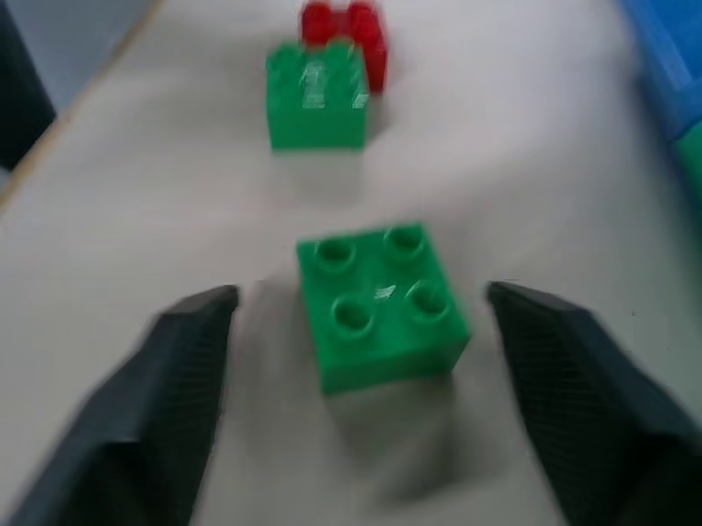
The physical width of the green brick at (384, 311) comes out to 31 mm.
